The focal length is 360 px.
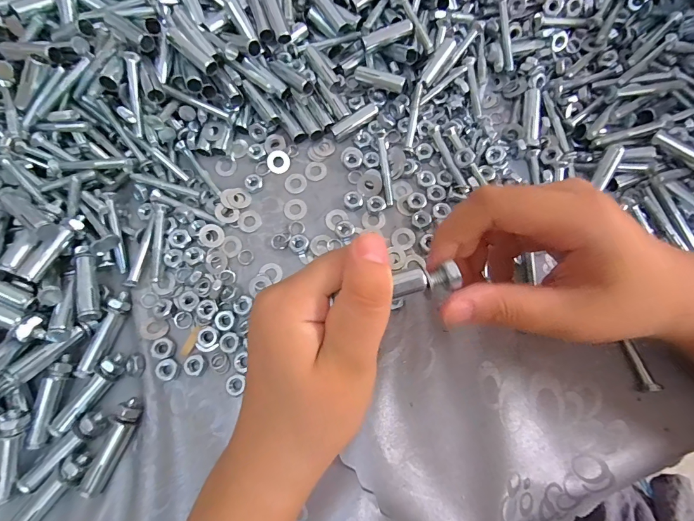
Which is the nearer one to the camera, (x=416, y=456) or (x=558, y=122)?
(x=416, y=456)

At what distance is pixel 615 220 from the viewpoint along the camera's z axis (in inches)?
5.47

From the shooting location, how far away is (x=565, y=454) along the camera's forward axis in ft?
0.695

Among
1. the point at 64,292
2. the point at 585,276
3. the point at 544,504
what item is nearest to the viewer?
the point at 585,276

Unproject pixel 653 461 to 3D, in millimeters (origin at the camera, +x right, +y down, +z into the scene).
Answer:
(184, 120, 211)

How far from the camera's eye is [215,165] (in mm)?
283

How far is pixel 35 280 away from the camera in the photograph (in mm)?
231

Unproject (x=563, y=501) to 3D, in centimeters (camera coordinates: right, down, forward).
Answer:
(12.7, 14.0, 20.8)

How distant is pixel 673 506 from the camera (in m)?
0.329

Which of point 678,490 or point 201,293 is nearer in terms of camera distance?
point 201,293

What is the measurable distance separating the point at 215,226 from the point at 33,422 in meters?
0.158

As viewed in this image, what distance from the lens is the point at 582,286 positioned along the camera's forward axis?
5.79 inches

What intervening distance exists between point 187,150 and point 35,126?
98mm

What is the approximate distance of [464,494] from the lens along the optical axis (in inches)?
8.23

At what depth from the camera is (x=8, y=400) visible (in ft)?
0.756

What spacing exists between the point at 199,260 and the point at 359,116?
0.516 ft

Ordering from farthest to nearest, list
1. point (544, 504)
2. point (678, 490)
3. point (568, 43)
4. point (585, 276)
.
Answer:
point (678, 490), point (568, 43), point (544, 504), point (585, 276)

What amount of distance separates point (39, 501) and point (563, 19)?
1.559 feet

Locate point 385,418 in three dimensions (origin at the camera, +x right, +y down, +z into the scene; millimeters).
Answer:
(24, 96, 221)

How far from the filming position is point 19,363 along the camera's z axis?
8.76 inches

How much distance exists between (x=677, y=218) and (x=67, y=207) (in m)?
0.412

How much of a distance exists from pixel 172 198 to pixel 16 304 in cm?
11.0

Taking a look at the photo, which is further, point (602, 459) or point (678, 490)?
point (678, 490)
